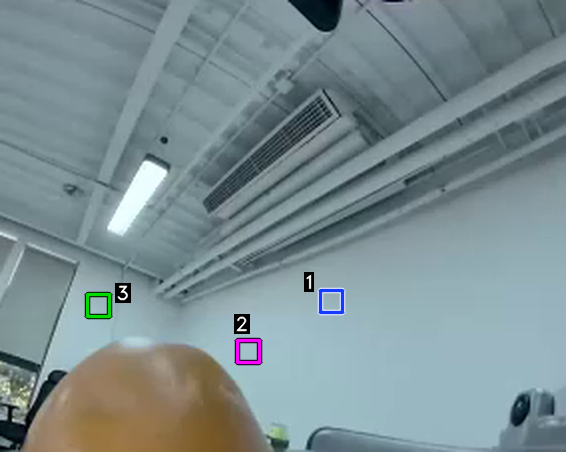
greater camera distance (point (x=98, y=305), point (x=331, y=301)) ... point (x=98, y=305)
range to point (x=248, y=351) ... 2.4 m
